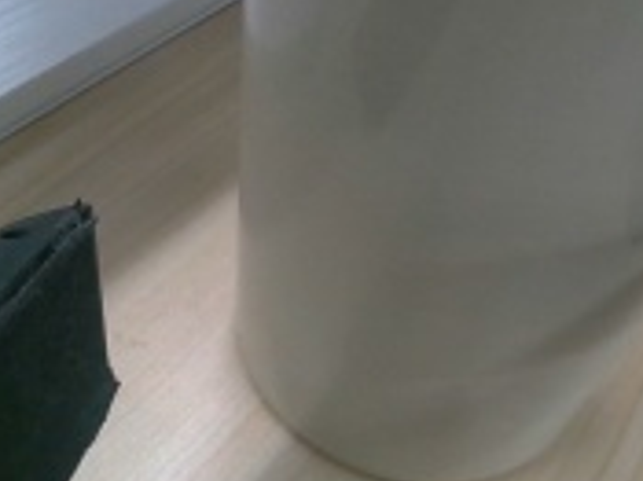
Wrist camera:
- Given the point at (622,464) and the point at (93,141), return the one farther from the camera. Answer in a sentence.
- In terms of distance to the camera, between the point at (622,464) and the point at (93,141) the larger belongs to the point at (93,141).
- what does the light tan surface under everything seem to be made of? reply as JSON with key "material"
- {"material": "wood or wood-look laminate"}
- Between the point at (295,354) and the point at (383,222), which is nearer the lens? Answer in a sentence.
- Of the point at (383,222) and the point at (295,354), the shallower in depth is the point at (383,222).
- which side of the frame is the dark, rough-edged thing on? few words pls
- the left side
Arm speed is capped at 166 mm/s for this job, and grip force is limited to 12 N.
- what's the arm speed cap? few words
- 166 mm/s
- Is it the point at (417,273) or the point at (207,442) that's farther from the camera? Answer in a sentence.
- Measured from the camera, the farther of the point at (417,273) and the point at (207,442) is the point at (207,442).
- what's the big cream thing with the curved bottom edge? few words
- looks like a cup or tumbler
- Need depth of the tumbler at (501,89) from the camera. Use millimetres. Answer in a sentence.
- From the lens, the tumbler at (501,89) is about 89 mm away.
